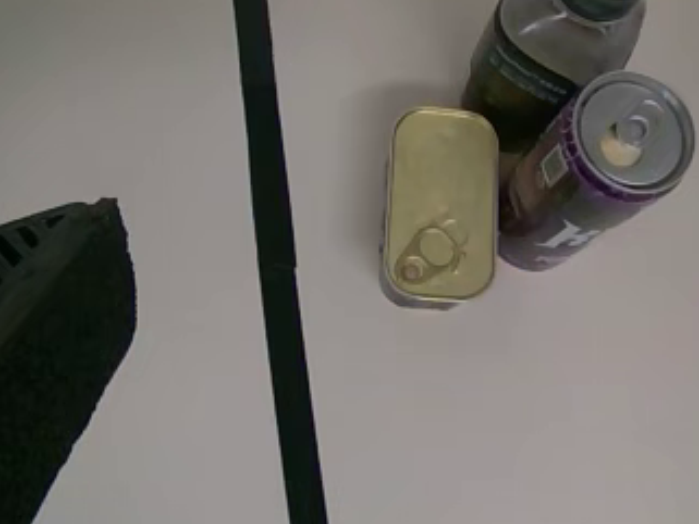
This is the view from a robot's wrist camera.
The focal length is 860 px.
the dark bottle at <538, 61> distance from lens	37.8 cm
line length the can at <571, 192> to the point at <214, 433>	21.5 cm
the can at <571, 192> distance from viewpoint	35.3 cm
the tin at <443, 192> range from camera	43.4 cm
depth offset the point at <658, 335> relative to the point at <573, 55>	10.6 cm
distance camera to the point at <369, 303>	46.6 cm
foreground pick, the point at <7, 309> vs the point at <214, 433>	the point at <7, 309>
estimated depth of the point at <264, 427>	44.9 cm
